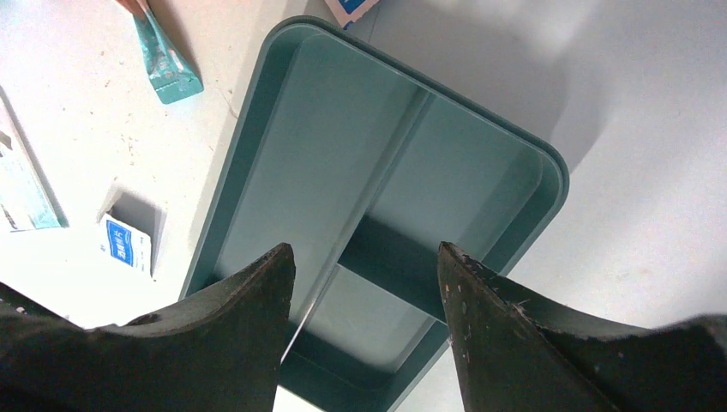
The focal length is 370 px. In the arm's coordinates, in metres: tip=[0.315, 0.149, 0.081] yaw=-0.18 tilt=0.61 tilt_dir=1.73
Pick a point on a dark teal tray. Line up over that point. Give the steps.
Dark teal tray: pixel (377, 169)
Spot straight below the gripper: (392, 202)
Gap right in the picture ≈ -0.008 m
Gap up in the picture ≈ 0.019 m
Picture right, in the arm's axes = (cos(yaw), sin(yaw)) = (cos(-0.18), sin(-0.18)) = (0.984, -0.179)
Picture up, in the arm's axes = (-sin(yaw), cos(yaw)) = (0.179, 0.984)
Move = gap right × picture right + gap up × picture up = -0.008 × (0.984, -0.179) + 0.019 × (0.179, 0.984) = (-0.004, 0.020) m
New position = tip + move = (0.315, 0.149) + (-0.004, 0.020) = (0.311, 0.169) m
Length of the move = √((-0.004)² + 0.020²) = 0.02040 m
Lined up before moving (within 0.02 m)? 0.02040 ≥ 0.02, so no
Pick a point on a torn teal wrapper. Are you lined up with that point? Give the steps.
Torn teal wrapper: pixel (172, 77)
Spot straight below the gripper: (392, 202)
Gap right in the picture ≈ -0.126 m
Gap up in the picture ≈ 0.068 m
Picture right, in the arm's axes = (cos(yaw), sin(yaw)) = (cos(-0.18), sin(-0.18)) = (0.984, -0.179)
Picture up, in the arm's axes = (-sin(yaw), cos(yaw)) = (0.179, 0.984)
Move = gap right × picture right + gap up × picture up = -0.126 × (0.984, -0.179) + 0.068 × (0.179, 0.984) = (-0.112, 0.089) m
New position = tip + move = (0.315, 0.149) + (-0.112, 0.089) = (0.203, 0.238) m
Length of the move = √((-0.112)² + 0.089²) = 0.143 m
Lined up (within 0.02 m)? 0.143 ≥ 0.02, so no
